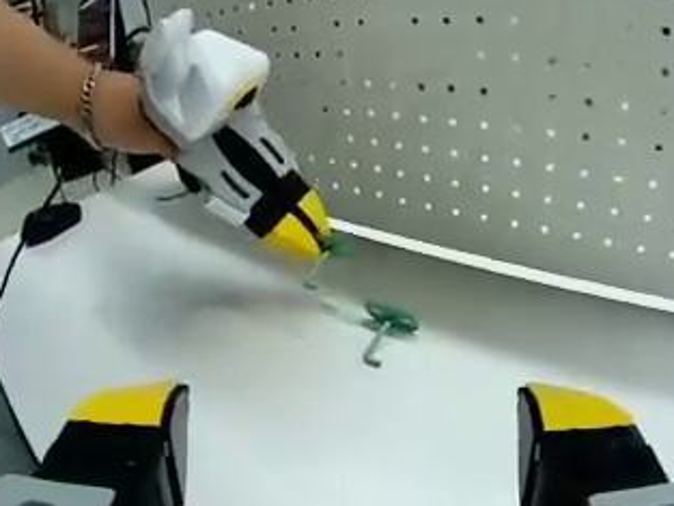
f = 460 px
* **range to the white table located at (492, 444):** 23.7 centimeters
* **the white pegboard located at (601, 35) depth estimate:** 22.6 centimeters
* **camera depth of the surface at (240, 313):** 37.3 centimeters
